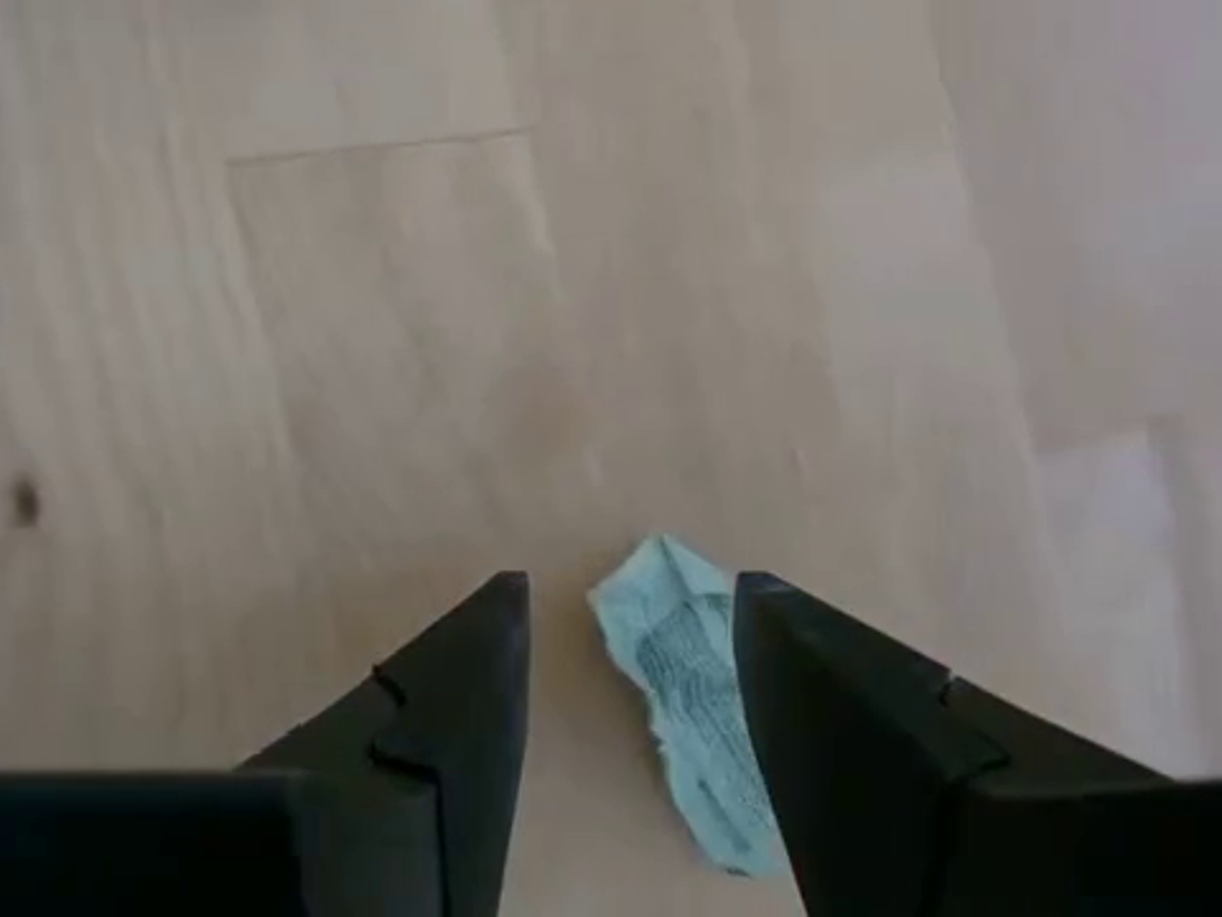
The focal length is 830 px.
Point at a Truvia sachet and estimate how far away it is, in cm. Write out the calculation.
Position in the image: (678, 694)
Edge pixels: (652, 539), (713, 864)
Apparent size = sqrt((713 - 652)**2 + (864 - 539)**2) = 331 px
Actual size ~ 5.4 cm
Distance from the camera = focal length * actual size / apparent size = 830 * 5.4 / 331 = 13.5 cm
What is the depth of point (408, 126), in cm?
12.8
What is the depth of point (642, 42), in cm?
14.3
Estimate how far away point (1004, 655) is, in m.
0.159
